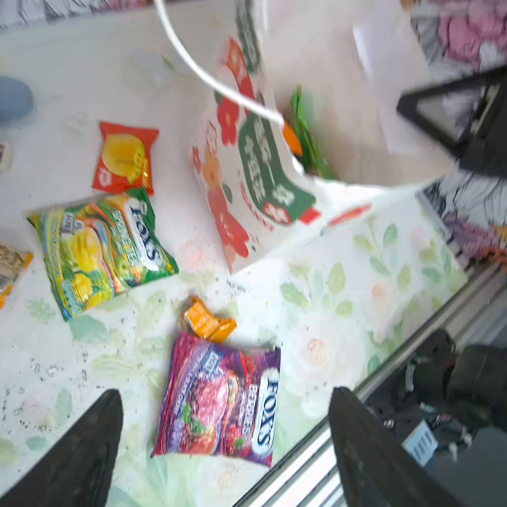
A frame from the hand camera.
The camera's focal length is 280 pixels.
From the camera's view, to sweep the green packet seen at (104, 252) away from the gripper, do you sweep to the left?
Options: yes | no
yes
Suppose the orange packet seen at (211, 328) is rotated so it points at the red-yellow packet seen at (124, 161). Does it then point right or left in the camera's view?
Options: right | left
left
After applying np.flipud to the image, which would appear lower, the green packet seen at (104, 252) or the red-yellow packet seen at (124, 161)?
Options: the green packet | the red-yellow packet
the red-yellow packet
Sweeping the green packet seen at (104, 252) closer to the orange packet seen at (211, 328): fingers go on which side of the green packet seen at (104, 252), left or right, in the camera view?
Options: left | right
left
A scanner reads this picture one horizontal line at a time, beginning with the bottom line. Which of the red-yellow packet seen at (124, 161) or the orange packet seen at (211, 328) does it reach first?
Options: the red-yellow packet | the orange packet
the orange packet
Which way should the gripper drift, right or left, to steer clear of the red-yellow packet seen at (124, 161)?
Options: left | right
right
